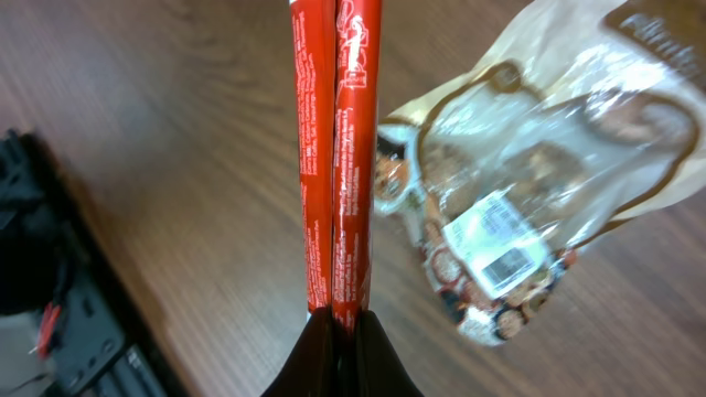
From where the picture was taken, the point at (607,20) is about 7.6 inches away.
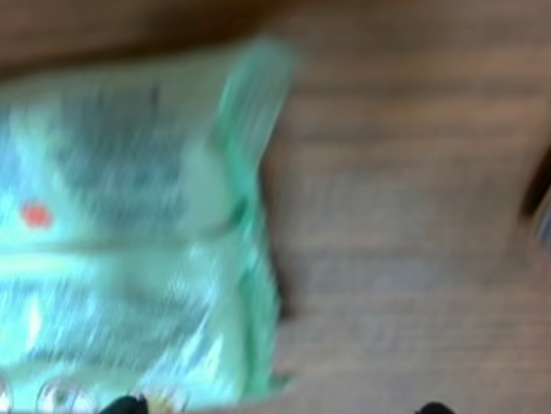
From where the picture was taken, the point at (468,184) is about 4.8 inches away.
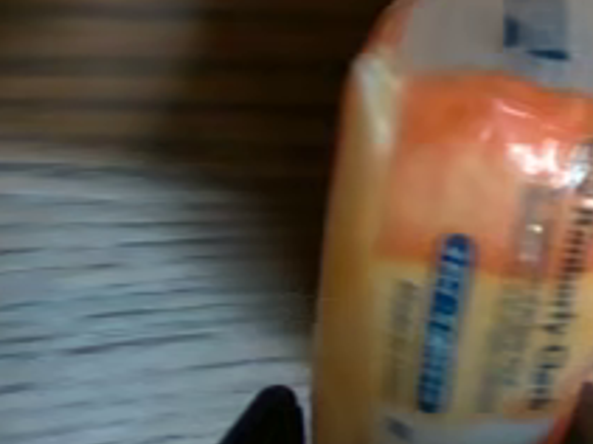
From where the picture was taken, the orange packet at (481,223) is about 2.6 inches away.
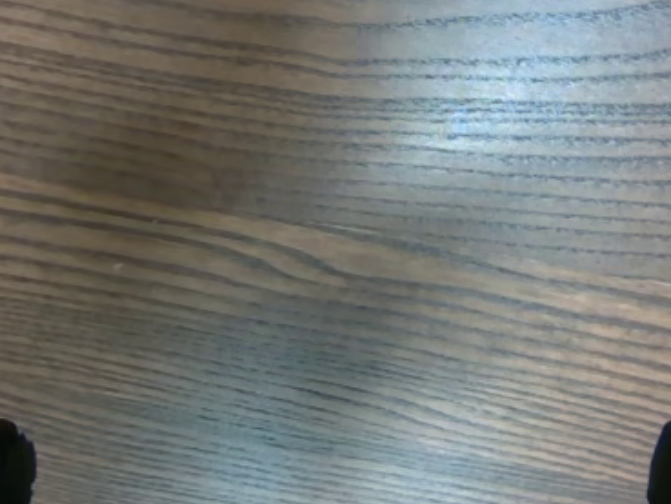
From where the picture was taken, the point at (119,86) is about 7.0 inches away.
